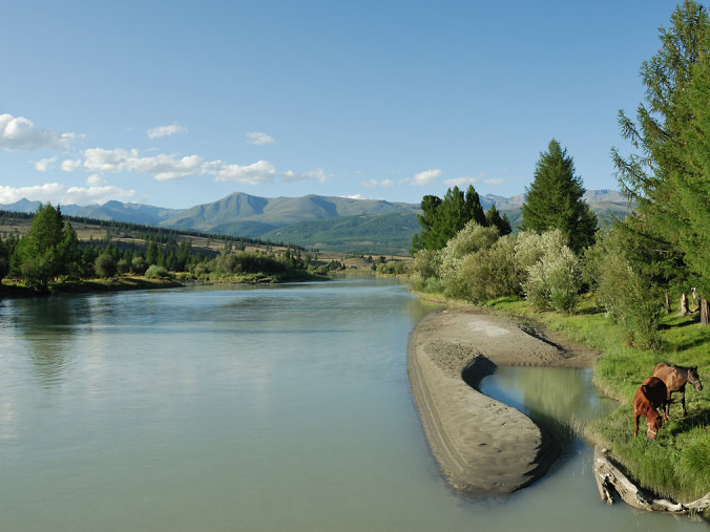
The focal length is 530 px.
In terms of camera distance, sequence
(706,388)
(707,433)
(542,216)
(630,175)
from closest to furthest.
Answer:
(707,433)
(706,388)
(630,175)
(542,216)

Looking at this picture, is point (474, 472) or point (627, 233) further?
point (627, 233)

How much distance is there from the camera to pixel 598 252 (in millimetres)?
37025

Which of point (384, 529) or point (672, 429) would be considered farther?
point (672, 429)

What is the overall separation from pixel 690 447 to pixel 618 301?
55.8ft

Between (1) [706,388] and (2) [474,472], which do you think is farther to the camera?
(1) [706,388]

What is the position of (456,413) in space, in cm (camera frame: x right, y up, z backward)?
(366, -532, -1902)

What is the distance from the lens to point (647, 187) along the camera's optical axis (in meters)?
30.6

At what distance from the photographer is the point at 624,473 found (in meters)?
13.6

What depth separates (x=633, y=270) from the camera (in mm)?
29617

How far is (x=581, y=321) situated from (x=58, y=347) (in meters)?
38.6

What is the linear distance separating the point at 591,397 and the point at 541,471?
9.68 meters

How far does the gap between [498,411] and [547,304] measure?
105 feet

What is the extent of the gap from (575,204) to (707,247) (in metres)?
45.2

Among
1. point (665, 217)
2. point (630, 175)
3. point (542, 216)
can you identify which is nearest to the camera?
point (665, 217)

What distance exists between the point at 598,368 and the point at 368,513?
17157mm

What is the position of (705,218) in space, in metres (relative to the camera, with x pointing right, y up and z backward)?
(13.68, 1.84, -20.31)

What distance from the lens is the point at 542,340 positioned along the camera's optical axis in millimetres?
34204

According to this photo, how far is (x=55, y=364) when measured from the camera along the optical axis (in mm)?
32706

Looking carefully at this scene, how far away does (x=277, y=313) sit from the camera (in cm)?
6551

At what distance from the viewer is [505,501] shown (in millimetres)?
12913

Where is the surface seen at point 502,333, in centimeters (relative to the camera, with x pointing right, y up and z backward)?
(1033, -469, -3684)

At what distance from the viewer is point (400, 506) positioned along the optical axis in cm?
1309
